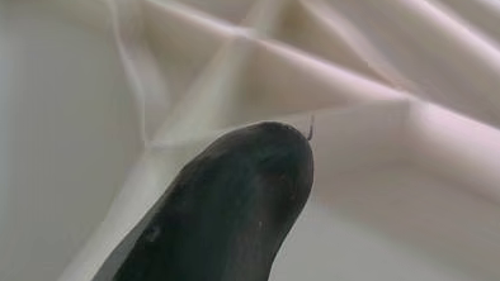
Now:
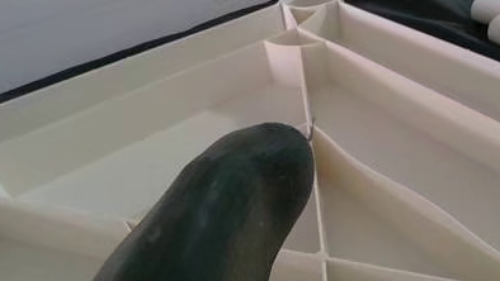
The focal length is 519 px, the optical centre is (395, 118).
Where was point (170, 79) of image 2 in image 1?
out of view
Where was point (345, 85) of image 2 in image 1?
out of view
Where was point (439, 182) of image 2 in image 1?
[359, 36]
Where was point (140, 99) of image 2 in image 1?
out of view
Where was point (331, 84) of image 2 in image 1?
out of view
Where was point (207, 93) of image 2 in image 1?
out of view
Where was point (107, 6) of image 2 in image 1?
out of view
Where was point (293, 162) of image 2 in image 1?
on the gripper
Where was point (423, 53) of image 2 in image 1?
out of view
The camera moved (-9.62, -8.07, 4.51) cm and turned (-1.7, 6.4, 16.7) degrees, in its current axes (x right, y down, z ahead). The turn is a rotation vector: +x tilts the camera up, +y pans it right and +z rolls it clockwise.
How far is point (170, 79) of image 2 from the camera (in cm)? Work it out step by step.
In image 1: out of view, so can't triangulate
Depth ≈ 35.1 cm
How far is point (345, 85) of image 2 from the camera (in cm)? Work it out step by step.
In image 1: out of view, so can't triangulate
Depth ≈ 36.4 cm
